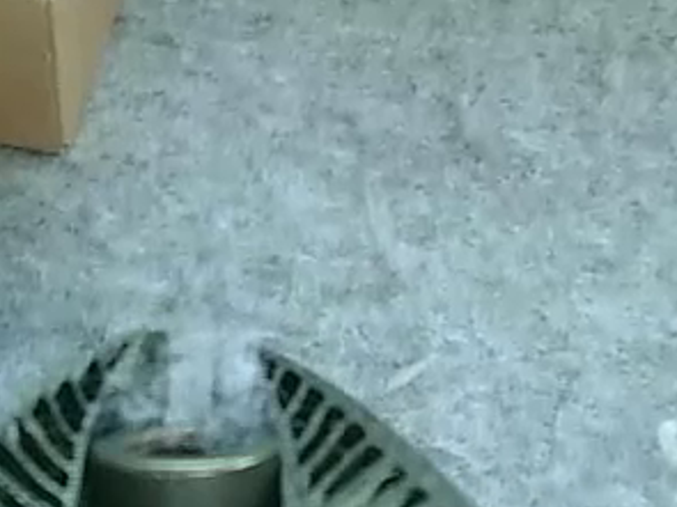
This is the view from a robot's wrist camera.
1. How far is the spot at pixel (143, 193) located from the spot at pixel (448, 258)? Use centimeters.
7 centimeters
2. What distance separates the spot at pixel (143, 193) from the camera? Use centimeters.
23 centimeters
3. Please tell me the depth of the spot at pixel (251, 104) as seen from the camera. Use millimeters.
251 millimeters
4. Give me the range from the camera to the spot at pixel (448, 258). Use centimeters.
23 centimeters
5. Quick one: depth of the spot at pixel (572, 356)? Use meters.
0.22 meters
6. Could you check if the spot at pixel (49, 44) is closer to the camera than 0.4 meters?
yes
